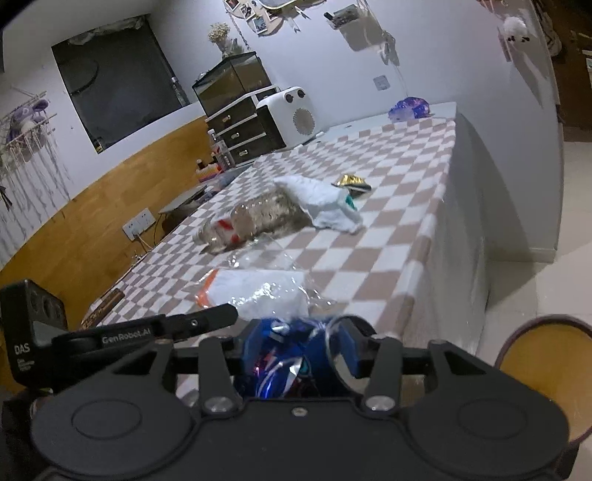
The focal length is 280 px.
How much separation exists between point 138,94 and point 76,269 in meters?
1.019

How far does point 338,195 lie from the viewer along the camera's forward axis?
391 mm

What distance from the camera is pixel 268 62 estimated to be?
105.6 cm

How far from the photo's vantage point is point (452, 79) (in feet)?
2.399

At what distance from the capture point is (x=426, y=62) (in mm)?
741

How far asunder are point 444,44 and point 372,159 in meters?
0.641

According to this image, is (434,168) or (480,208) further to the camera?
(480,208)

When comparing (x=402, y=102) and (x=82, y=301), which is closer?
(x=402, y=102)

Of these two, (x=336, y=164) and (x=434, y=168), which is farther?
(x=336, y=164)

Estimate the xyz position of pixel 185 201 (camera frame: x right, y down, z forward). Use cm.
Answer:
(-51.4, -24.4, 112.3)

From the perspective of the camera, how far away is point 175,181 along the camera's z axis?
134.6 centimetres

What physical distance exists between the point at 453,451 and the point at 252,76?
4.344ft

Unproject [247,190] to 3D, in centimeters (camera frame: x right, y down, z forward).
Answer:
(-16.1, -19.7, 79.0)

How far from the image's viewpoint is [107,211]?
1.076 m

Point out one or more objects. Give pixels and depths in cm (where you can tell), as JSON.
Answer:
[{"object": "bottle", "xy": [252, 222], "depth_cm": 46.2}, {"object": "white appliance", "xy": [292, 116], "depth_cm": 94.1}, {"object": "yellow-lined bin", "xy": [543, 373]}, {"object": "crumpled blue foil wrapper", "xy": [281, 359]}, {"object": "purple-blue wrapper", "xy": [408, 107], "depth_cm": 68.2}, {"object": "gold wrapper", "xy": [350, 182]}]

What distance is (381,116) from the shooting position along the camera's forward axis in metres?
0.945

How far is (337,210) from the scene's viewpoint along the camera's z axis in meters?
0.393

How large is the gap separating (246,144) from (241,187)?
1.395 ft
